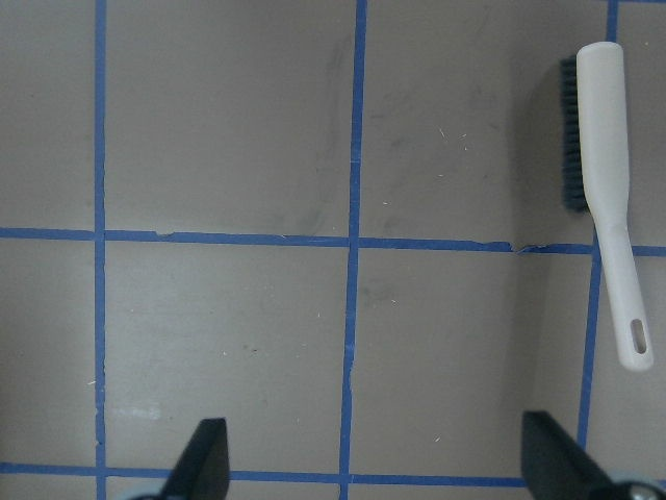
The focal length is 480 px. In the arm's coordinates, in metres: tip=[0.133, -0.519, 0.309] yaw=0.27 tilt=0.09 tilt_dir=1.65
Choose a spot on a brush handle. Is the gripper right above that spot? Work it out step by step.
Brush handle: at (599, 61)
Where the gripper would land: (345, 305)
Offset right in the image ≈ 0.216 m
Offset up in the image ≈ 0.209 m
Image right, in the arm's axes = (cos(yaw), sin(yaw)) = (cos(0.27), sin(0.27)) = (0.964, 0.267)
Image up, in the arm's axes = (-sin(yaw), cos(yaw)) = (-0.267, 0.964)
Move = offset right × image right + offset up × image up = 0.216 × (0.964, 0.267) + 0.209 × (-0.267, 0.964) = (0.152, 0.259) m
New position = tip + move = (0.133, -0.519) + (0.152, 0.259) = (0.285, -0.260) m
Length of the move = √(0.152² + 0.259²) = 0.300 m
Lined up (within 0.02 m)? 0.300 ≥ 0.02, so no
